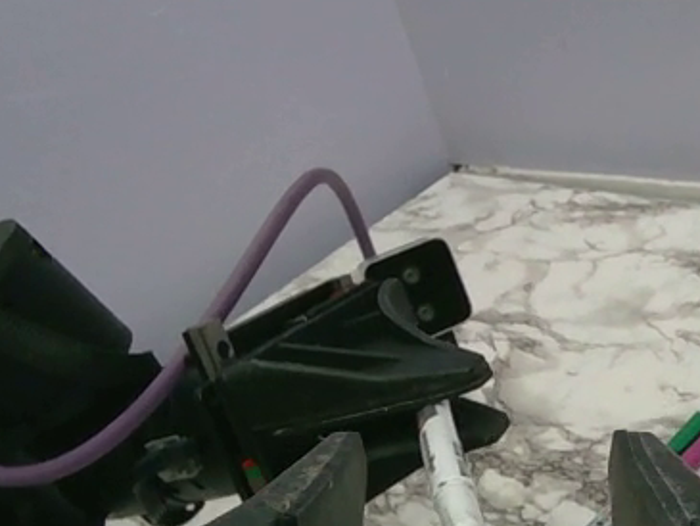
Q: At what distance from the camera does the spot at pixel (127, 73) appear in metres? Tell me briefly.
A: Estimated at 0.762 m.
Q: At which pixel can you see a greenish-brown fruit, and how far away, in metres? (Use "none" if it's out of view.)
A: none
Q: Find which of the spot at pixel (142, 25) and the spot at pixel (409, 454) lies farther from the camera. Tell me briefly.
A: The spot at pixel (142, 25) is deeper.
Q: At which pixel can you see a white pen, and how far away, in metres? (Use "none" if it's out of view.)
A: (443, 475), 0.207 m
